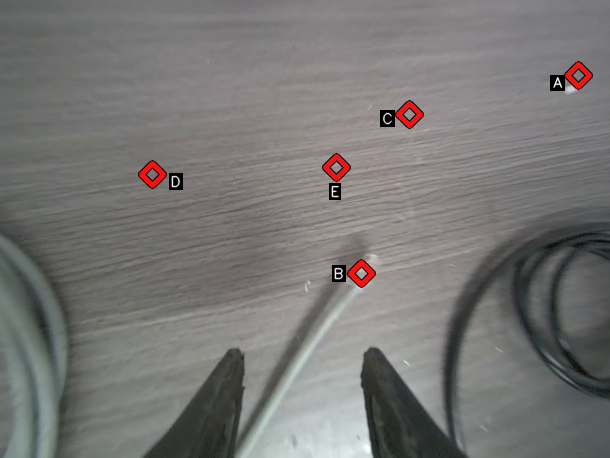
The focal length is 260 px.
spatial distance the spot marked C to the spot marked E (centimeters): 6.8
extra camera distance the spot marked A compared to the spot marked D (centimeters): 6.7
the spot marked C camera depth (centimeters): 18.2
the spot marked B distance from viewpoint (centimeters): 16.4
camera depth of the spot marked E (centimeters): 16.8
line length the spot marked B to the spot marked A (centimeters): 25.0
